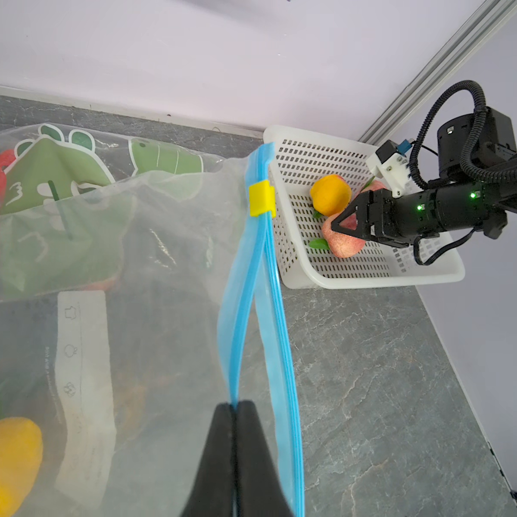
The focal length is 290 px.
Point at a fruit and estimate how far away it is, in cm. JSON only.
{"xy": [331, 192], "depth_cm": 52.0}
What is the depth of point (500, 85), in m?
0.520
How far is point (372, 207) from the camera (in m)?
0.394
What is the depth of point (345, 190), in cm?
51.9
